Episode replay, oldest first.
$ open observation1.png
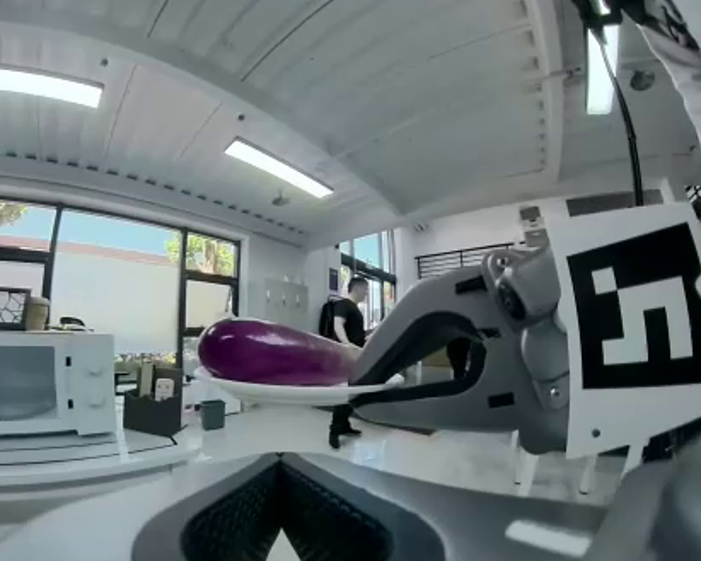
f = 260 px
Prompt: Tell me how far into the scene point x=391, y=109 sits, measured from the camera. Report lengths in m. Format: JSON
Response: {"estimate_m": 2.13}

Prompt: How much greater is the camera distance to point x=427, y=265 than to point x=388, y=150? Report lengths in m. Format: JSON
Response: {"estimate_m": 2.61}

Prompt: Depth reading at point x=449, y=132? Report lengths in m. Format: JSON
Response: {"estimate_m": 2.40}

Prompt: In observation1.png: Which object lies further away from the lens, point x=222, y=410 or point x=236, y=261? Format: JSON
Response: {"estimate": "point x=236, y=261"}

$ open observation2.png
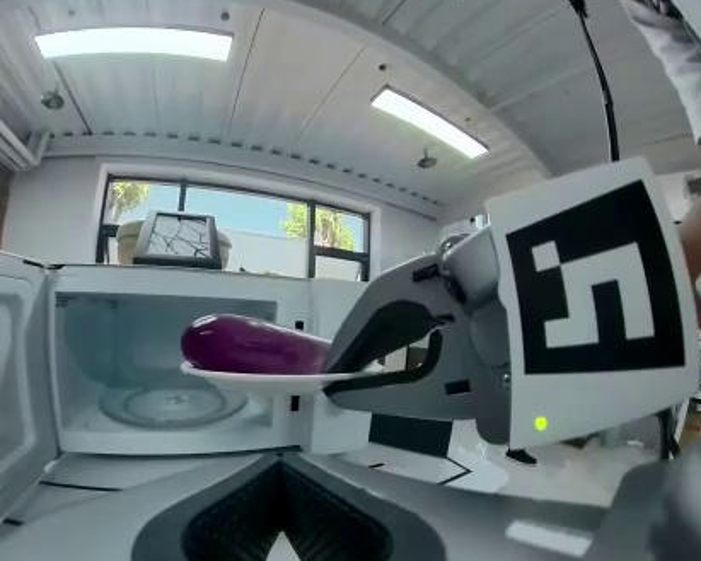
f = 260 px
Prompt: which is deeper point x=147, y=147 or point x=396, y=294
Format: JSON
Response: {"estimate": "point x=147, y=147"}

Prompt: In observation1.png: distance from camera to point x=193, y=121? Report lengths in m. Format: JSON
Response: {"estimate_m": 1.95}

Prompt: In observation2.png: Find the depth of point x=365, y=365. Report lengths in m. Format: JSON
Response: {"estimate_m": 0.18}

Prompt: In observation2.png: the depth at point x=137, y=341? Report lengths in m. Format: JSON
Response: {"estimate_m": 0.39}

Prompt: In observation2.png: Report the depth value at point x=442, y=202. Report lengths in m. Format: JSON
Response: {"estimate_m": 4.15}

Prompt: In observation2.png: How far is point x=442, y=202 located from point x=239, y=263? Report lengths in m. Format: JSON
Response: {"estimate_m": 3.19}

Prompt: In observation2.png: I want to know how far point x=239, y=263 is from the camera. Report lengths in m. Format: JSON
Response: {"estimate_m": 2.95}

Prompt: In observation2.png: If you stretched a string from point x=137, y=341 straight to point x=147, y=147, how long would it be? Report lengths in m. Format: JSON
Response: {"estimate_m": 3.03}

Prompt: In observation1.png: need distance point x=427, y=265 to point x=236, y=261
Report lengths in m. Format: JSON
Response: {"estimate_m": 3.59}

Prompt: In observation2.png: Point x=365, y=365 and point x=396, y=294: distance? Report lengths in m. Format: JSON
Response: {"estimate_m": 0.06}

